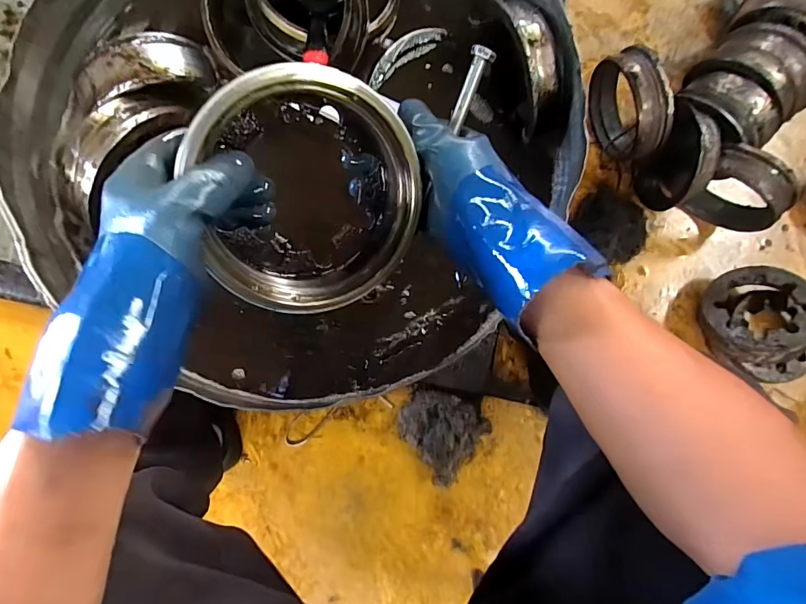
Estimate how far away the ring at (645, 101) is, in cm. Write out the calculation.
Endpoints: (631, 45), (631, 161)
Actual size ≈ 21.1 cm
Size in the image = 161 - 45 = 116 px
Focal length ≈ 450 px
Depth = focal length · actual size / size in the image = 450 · 21.1 / 116 = 81.9 cm
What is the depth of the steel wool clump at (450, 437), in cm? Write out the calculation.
Endpoints: (478, 400), (428, 467)
Actual size ≈ 14.9 cm
Size in the image = √((478 - 428)² + (467 - 400)²) = 84 px
Depth = focal length · actual size / size in the image = 450 · 14.9 / 84 = 79.8 cm
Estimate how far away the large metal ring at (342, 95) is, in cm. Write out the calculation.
Endpoints: (297, 61), (297, 314)
Actual size ≈ 18.3 cm
Size in the image = 314 - 61 = 253 px
Depth = focal length · actual size / size in the image = 450 · 18.3 / 253 = 32.5 cm
